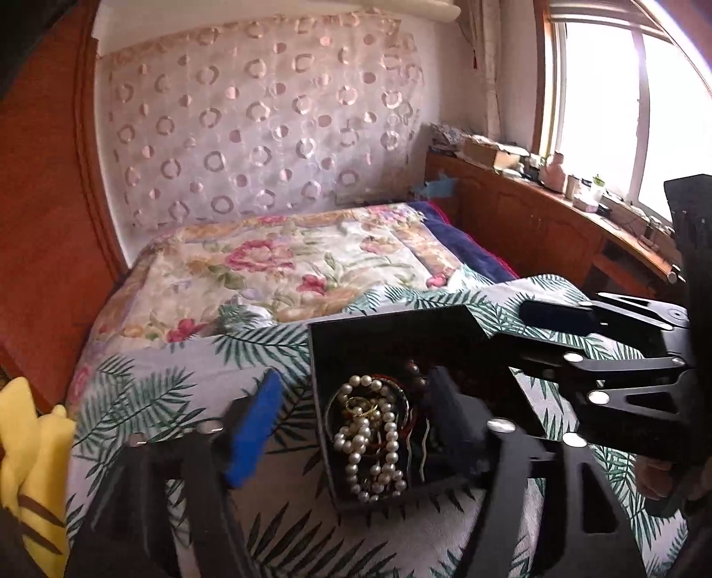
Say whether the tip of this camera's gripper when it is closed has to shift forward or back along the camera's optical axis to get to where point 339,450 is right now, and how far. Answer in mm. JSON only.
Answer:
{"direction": "forward", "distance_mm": 26}

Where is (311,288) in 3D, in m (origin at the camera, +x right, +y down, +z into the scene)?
(-0.129, -0.041, 0.789)

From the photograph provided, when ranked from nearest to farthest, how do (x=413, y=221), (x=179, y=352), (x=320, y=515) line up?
(x=320, y=515)
(x=179, y=352)
(x=413, y=221)

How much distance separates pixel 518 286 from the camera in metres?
0.336

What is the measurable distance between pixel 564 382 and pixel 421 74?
226.9cm

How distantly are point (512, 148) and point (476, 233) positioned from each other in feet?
2.112

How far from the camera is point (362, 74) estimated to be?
4.573ft

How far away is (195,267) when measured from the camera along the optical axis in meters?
0.874

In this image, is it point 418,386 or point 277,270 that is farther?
point 277,270

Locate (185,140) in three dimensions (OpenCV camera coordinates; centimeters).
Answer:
(-112.4, -107.0, 131.0)

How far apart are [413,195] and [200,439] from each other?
6.653ft

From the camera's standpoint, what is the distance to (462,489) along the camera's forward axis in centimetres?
14.5

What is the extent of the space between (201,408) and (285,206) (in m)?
1.884

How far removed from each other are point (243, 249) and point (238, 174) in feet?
3.144

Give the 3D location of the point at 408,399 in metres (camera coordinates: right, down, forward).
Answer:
(0.036, 0.066, 0.178)

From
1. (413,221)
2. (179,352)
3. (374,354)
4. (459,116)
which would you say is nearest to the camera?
(374,354)

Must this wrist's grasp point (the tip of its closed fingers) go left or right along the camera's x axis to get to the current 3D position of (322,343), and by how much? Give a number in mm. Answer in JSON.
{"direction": "left", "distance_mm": 24}

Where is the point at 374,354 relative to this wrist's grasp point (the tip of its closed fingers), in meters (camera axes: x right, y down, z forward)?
(0.015, 0.005, 0.079)

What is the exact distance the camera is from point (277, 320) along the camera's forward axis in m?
0.673

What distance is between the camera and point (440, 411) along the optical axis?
0.092 m

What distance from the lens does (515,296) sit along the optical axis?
317 mm

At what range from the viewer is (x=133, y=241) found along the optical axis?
1.523m

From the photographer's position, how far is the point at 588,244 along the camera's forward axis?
898 millimetres

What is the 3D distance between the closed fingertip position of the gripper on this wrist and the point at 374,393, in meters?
0.066

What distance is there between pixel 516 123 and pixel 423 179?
0.914 metres

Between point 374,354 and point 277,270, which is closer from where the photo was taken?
point 374,354

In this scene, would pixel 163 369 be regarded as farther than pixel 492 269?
No
